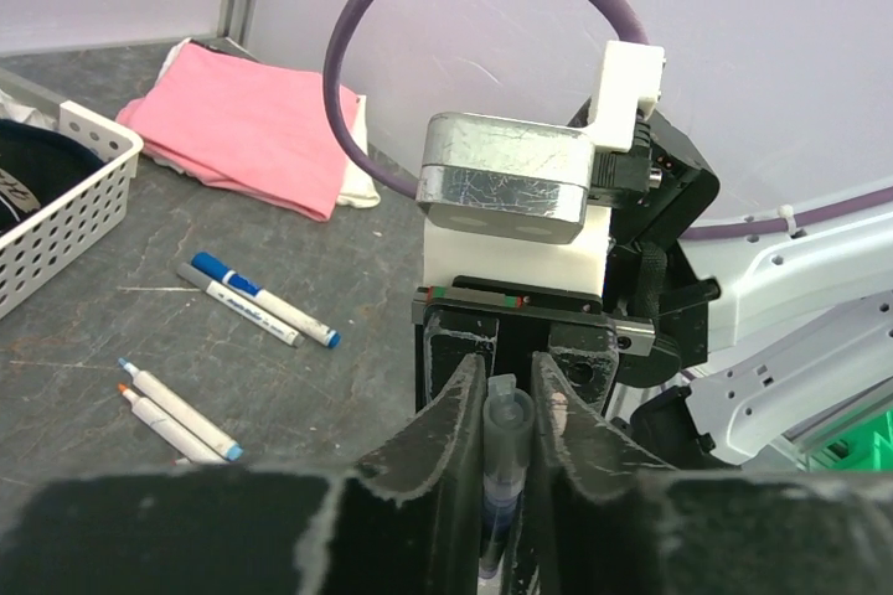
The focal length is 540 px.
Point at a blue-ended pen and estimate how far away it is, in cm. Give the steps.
Location: (210, 265)
Edges: (195, 256), (337, 343)
Size in the image = √((337 - 195)² + (343 - 256)²) = 167 px
Actual size ≈ 14.3 cm
Distance from the camera = focal length · actual size / size in the image = 540 · 14.3 / 167 = 46.2 cm
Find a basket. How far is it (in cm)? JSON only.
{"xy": [30, 253], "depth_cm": 35.6}
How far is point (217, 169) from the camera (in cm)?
53.0
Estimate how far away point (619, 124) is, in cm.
13.4
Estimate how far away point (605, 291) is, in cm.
26.9
